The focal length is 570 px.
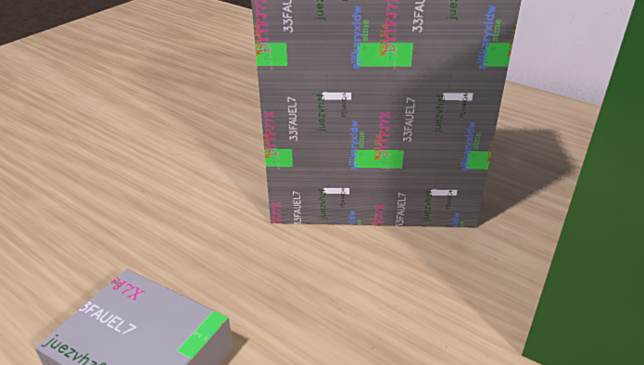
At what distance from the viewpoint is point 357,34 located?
0.360m

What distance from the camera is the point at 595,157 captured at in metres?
0.263

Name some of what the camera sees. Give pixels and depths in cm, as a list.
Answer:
- box (137, 347): 32.3 cm

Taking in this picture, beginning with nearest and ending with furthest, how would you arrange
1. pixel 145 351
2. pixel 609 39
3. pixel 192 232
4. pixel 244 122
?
pixel 145 351, pixel 192 232, pixel 244 122, pixel 609 39

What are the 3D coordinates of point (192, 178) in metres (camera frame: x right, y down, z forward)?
(-0.116, -0.004, 0.507)

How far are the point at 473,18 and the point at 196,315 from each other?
9.65 inches

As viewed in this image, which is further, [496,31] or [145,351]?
[496,31]

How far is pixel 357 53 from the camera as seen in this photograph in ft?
1.203

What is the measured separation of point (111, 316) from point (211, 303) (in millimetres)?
70

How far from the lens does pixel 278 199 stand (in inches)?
17.34

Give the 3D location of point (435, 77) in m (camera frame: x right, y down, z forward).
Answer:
(0.073, -0.068, 0.375)

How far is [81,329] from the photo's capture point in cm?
33.4

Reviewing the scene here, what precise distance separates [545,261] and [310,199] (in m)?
0.178

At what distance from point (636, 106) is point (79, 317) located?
31.6 centimetres

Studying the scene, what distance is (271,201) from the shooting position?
1.449ft

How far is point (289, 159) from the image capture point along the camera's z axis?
41.8 centimetres

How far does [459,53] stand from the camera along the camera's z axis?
36.4 centimetres

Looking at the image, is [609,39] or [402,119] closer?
[402,119]
